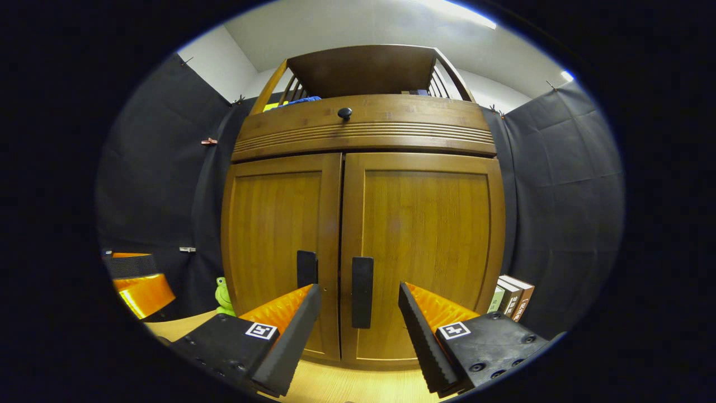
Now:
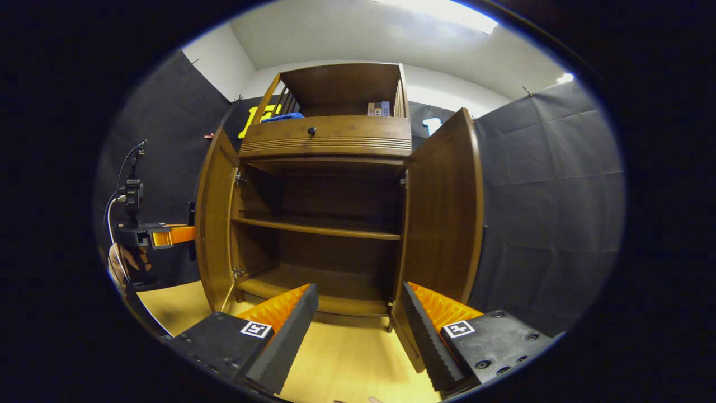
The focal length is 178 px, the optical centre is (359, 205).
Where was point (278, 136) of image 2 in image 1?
[291, 126]
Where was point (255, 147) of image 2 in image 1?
[256, 144]
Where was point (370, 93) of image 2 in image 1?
[398, 82]
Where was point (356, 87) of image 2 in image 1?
[381, 74]
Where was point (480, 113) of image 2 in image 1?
[506, 109]
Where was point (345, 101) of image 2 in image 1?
[368, 92]
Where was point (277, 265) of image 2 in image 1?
hidden
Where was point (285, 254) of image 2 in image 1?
hidden
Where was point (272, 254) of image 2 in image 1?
hidden
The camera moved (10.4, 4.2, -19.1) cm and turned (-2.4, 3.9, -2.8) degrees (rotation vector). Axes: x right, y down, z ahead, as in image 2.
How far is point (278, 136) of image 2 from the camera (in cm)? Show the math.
Same point in image 1: (291, 126)
Lens distortion: too large to triangulate
Estimated depth ≈ 49.2 cm
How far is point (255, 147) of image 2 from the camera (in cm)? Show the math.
Same point in image 1: (256, 144)
Lens distortion: too large to triangulate
Estimated depth ≈ 49.1 cm
